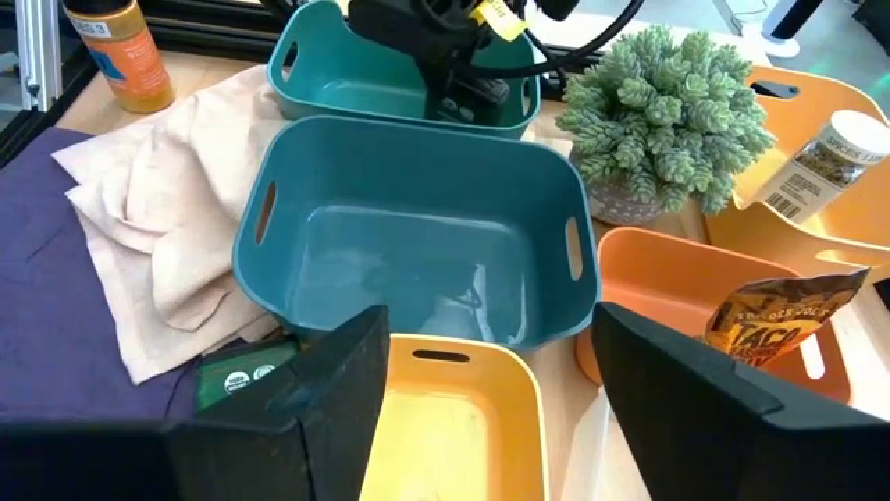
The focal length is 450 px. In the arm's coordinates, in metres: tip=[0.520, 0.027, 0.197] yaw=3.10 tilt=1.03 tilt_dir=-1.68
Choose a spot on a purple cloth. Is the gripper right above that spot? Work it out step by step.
Purple cloth: pixel (63, 370)
Spot straight below the gripper: (426, 482)
Gap right in the image ≈ -0.219 m
Gap up in the image ≈ 0.053 m
Image right, in the arm's axes = (cos(yaw), sin(yaw)) = (cos(3.10), sin(3.10)) = (-0.999, 0.042)
Image up, in the arm's axes = (-sin(yaw), cos(yaw)) = (-0.042, -0.999)
Move = gap right · image right + gap up · image up = -0.219 · (-0.999, 0.042) + 0.053 · (-0.042, -0.999) = (0.217, -0.062) m
Goal = tip + move = (0.520, 0.027) + (0.217, -0.062) = (0.737, -0.035) m
Distance to move = √(0.217² + (-0.062)²) = 0.226 m
Lined up (within 0.02 m)? 0.226 ≥ 0.02, so no
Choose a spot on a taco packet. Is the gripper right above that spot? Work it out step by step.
Taco packet: pixel (776, 311)
Spot straight below the gripper: (426, 482)
Gap right in the image ≈ 0.173 m
Gap up in the image ≈ 0.065 m
Image right, in the arm's axes = (cos(yaw), sin(yaw)) = (cos(3.10), sin(3.10)) = (-0.999, 0.042)
Image up, in the arm's axes = (-sin(yaw), cos(yaw)) = (-0.042, -0.999)
Move = gap right · image right + gap up · image up = 0.173 · (-0.999, 0.042) + 0.065 · (-0.042, -0.999) = (-0.176, -0.058) m
Goal = tip + move = (0.520, 0.027) + (-0.176, -0.058) = (0.344, -0.031) m
Distance to move = √((-0.176)² + (-0.058)²) = 0.185 m
Lined up (within 0.02 m)? 0.185 ≥ 0.02, so no
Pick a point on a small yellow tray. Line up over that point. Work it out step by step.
Small yellow tray: pixel (839, 242)
Spot straight below the gripper: (426, 482)
Gap right in the image ≈ 0.273 m
Gap up in the image ≈ 0.138 m
Image right, in the arm's axes = (cos(yaw), sin(yaw)) = (cos(3.10), sin(3.10)) = (-0.999, 0.042)
Image up, in the arm's axes = (-sin(yaw), cos(yaw)) = (-0.042, -0.999)
Move = gap right · image right + gap up · image up = 0.273 · (-0.999, 0.042) + 0.138 · (-0.042, -0.999) = (-0.279, -0.126) m
Goal = tip + move = (0.520, 0.027) + (-0.279, -0.126) = (0.241, -0.099) m
Distance to move = √((-0.279)² + (-0.126)²) = 0.306 m
Lined up to begin with (within 0.02 m)? 0.306 ≥ 0.02, so no
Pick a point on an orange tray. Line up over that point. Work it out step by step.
Orange tray: pixel (669, 277)
Spot straight below the gripper: (426, 482)
Gap right in the image ≈ 0.177 m
Gap up in the image ≈ 0.138 m
Image right, in the arm's axes = (cos(yaw), sin(yaw)) = (cos(3.10), sin(3.10)) = (-0.999, 0.042)
Image up, in the arm's axes = (-sin(yaw), cos(yaw)) = (-0.042, -0.999)
Move = gap right · image right + gap up · image up = 0.177 · (-0.999, 0.042) + 0.138 · (-0.042, -0.999) = (-0.183, -0.130) m
Goal = tip + move = (0.520, 0.027) + (-0.183, -0.130) = (0.337, -0.103) m
Distance to move = √((-0.183)² + (-0.130)²) = 0.224 m
Lined up to begin with (within 0.02 m)? 0.224 ≥ 0.02, so no
